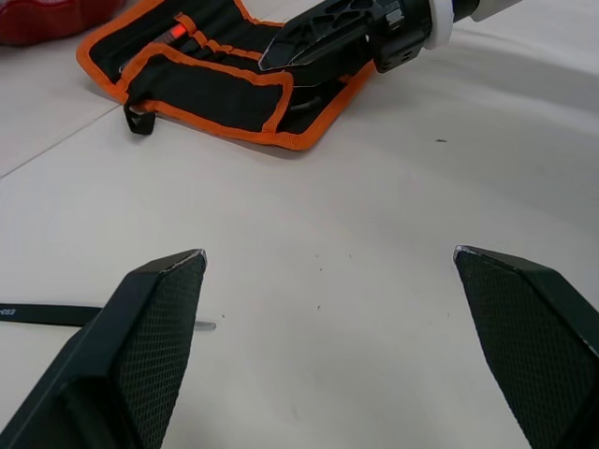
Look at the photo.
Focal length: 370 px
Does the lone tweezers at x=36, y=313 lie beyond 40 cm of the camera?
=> No
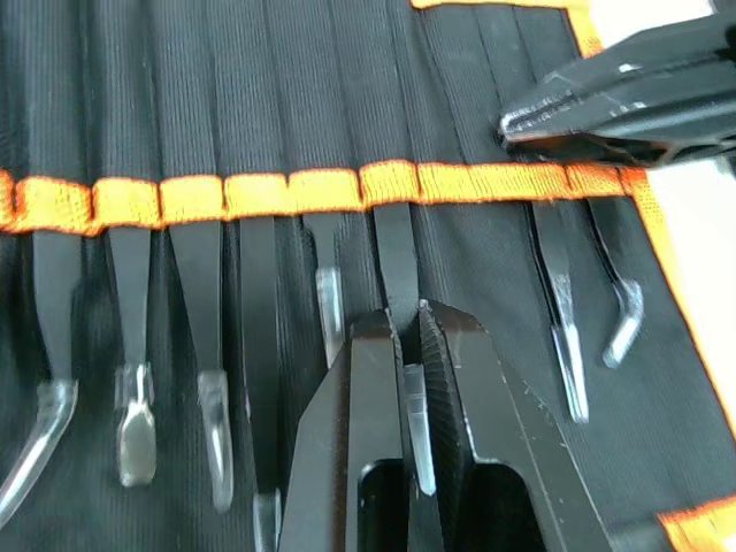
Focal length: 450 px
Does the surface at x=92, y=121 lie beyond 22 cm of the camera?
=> No
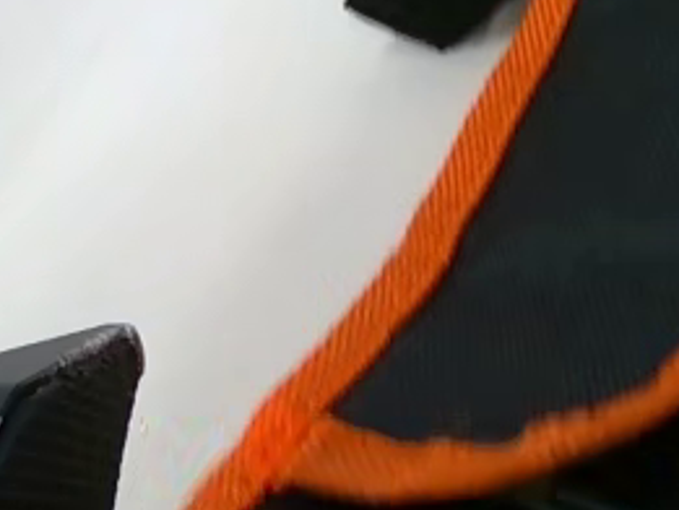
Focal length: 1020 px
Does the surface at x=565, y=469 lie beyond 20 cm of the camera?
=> No
